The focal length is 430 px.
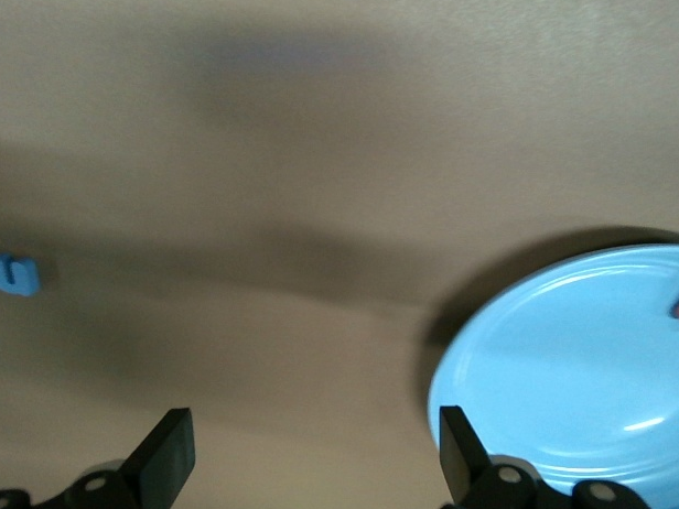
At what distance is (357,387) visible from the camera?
270mm

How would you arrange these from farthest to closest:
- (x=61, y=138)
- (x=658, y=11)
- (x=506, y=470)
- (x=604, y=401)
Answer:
(x=604, y=401), (x=61, y=138), (x=658, y=11), (x=506, y=470)

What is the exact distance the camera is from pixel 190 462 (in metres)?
0.147

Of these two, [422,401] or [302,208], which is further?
[422,401]

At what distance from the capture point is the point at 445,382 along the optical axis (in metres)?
0.234

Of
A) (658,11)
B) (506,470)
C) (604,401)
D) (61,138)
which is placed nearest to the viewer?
(506,470)

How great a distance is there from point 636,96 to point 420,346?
6.33 inches

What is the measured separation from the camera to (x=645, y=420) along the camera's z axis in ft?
0.819

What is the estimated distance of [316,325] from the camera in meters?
0.252

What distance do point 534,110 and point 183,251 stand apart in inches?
7.52

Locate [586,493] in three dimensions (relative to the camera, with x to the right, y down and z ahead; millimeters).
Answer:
(56, 54, 95)

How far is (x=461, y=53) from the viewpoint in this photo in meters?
0.179

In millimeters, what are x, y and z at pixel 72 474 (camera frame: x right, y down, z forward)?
(-221, 182, 351)

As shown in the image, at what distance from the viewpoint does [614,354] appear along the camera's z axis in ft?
0.760

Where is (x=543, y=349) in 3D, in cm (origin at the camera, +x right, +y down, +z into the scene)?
(11.4, 5.3, 23.5)

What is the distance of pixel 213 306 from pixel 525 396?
0.194 meters

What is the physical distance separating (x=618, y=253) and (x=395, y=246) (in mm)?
101

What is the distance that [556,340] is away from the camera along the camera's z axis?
9.12 inches

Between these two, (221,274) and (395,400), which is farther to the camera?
(395,400)

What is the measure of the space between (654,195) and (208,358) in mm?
261

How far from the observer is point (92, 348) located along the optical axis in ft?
0.926

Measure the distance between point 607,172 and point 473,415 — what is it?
6.14 inches

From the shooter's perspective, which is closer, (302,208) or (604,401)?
(302,208)
